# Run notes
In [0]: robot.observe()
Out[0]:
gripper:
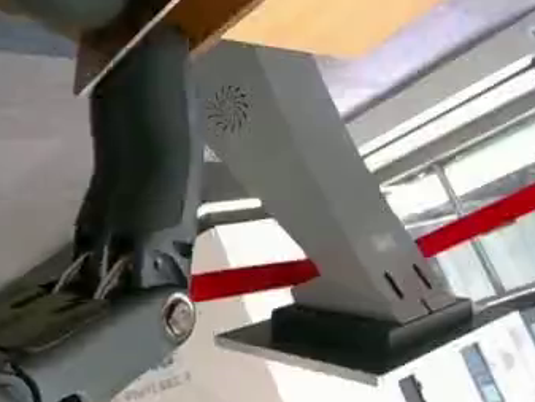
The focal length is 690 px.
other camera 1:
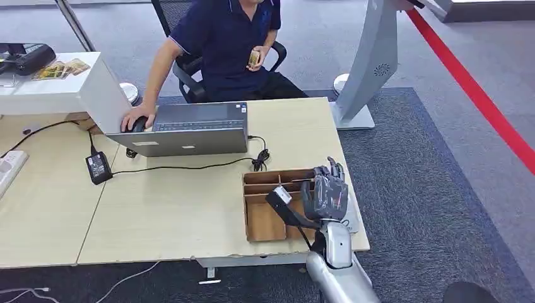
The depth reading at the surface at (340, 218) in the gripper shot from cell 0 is 122 cm.
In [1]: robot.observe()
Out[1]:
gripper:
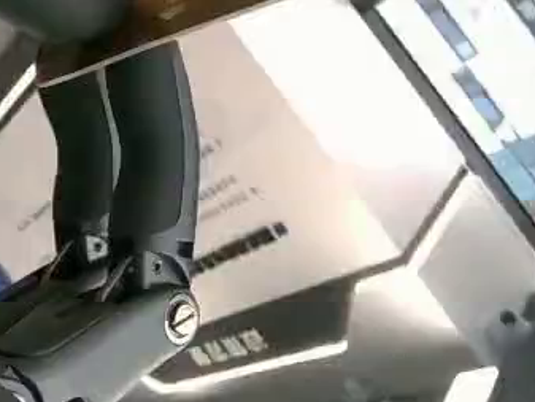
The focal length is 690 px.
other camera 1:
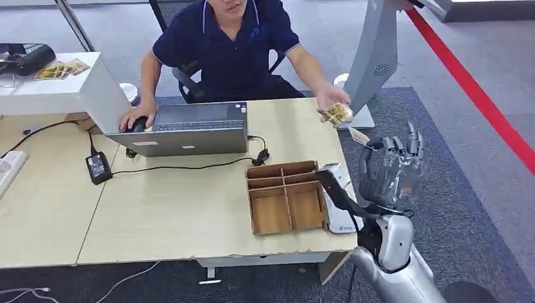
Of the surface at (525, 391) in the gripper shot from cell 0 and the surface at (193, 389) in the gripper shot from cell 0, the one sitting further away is the surface at (525, 391) in the gripper shot from cell 0.
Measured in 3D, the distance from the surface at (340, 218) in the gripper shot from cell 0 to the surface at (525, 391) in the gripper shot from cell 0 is 322 cm.
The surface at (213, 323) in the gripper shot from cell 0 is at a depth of 337 cm.
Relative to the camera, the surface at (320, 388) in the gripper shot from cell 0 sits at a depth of 337 cm.
